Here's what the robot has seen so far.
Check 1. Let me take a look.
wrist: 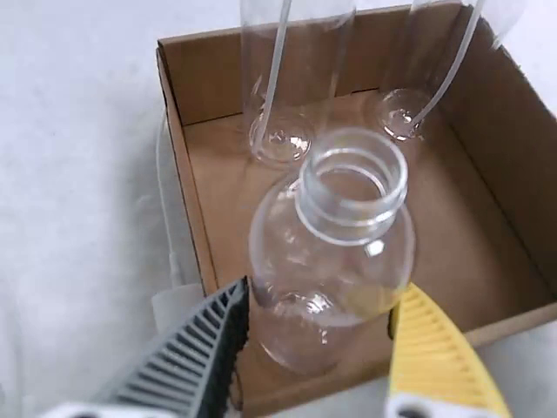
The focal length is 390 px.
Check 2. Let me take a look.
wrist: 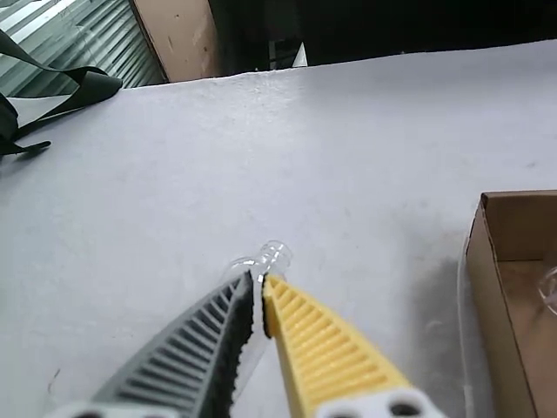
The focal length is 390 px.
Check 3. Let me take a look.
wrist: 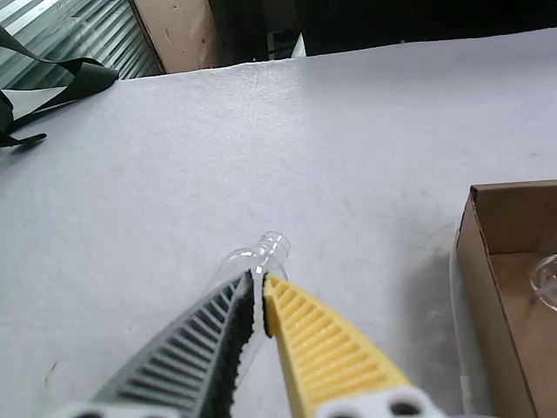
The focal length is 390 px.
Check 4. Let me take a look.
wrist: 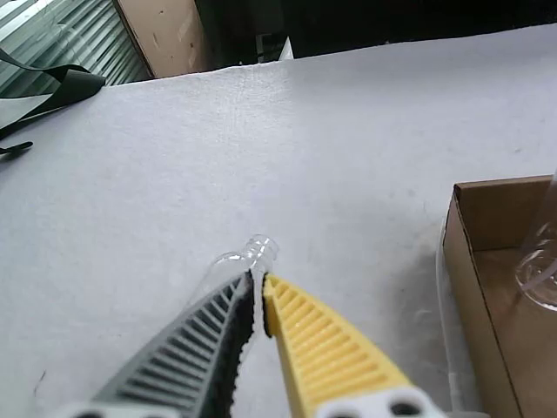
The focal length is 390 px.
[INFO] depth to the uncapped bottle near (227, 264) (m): 0.26
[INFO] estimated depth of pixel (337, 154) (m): 0.32
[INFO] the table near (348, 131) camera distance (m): 0.34
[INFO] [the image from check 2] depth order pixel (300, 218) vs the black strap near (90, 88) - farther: black strap near (90, 88)
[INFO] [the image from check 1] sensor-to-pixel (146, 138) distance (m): 0.23
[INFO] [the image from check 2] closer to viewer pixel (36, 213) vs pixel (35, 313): pixel (35, 313)
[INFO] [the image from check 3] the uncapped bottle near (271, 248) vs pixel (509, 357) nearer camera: pixel (509, 357)
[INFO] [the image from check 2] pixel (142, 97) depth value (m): 0.47
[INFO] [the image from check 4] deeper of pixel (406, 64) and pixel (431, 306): pixel (406, 64)
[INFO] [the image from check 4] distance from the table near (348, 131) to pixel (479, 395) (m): 0.22
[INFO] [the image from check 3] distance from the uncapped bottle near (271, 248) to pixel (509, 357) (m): 0.15
